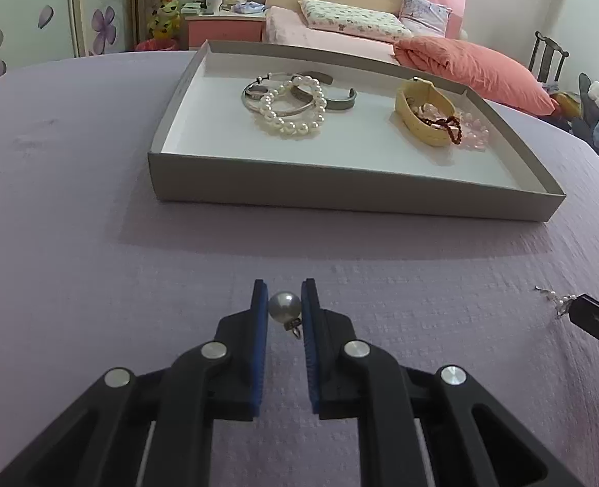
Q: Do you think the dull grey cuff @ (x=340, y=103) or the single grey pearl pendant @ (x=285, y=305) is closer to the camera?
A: the single grey pearl pendant
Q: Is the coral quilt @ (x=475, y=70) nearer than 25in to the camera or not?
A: no
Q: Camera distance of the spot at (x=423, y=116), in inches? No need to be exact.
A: approx. 11in
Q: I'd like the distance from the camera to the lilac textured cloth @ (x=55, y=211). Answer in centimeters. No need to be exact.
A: approx. 15cm
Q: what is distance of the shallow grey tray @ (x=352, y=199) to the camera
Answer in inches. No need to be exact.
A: approx. 7in
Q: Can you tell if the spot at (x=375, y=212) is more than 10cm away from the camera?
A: yes
